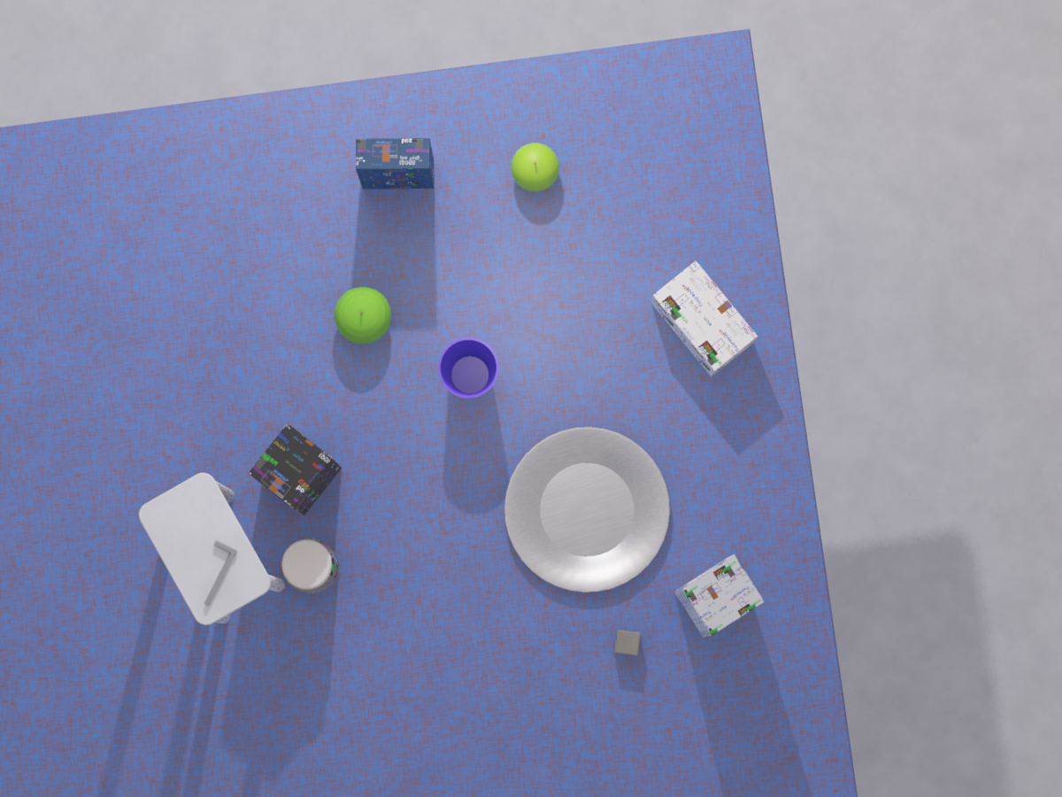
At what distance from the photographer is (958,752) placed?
4.896 m

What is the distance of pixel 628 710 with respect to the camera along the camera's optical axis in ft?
13.112

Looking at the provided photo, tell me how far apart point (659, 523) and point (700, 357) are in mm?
218

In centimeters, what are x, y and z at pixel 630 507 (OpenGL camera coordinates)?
(12.7, -13.9, -401.4)

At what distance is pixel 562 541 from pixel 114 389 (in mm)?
606

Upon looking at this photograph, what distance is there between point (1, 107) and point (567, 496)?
143.7 cm

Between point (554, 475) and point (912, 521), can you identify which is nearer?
point (554, 475)

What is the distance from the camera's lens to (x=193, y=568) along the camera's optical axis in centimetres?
375.6

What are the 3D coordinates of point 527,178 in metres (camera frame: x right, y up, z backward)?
(-0.004, 0.280, -4.003)

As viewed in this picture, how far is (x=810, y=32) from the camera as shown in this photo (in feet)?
16.380

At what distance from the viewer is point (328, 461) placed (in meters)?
3.828

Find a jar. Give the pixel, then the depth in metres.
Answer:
(310, 566), 3.895 metres

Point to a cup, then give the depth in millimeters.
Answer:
[468, 367], 4030 millimeters

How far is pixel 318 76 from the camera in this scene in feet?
16.363

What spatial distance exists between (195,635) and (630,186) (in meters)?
0.800

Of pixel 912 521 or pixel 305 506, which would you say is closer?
pixel 305 506

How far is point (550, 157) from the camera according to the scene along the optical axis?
4007 millimetres

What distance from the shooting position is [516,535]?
400.2 centimetres

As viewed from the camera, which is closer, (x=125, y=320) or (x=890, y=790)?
(x=125, y=320)
